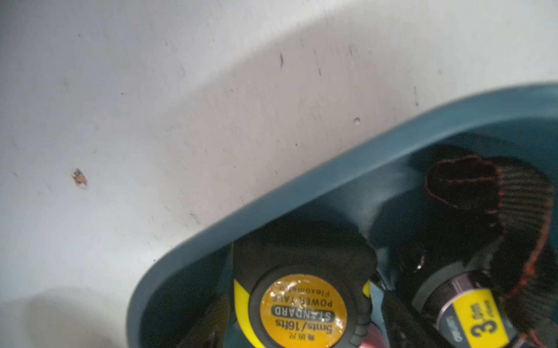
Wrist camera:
From the spot at (66, 106) to the tape measure at (303, 307) it is 0.167 meters.
Measured from the camera, the tape measure at (303, 307) is 0.081 meters away.
From the look of it, the yellow label at (479, 319) is 0.085 meters from the camera.
The estimated depth of the spot at (89, 235) from the camera is 0.139 meters.
The camera is separated from the spot at (232, 292) by 0.098 meters.
Looking at the spot at (382, 213) and the spot at (452, 272), the one further back is the spot at (382, 213).
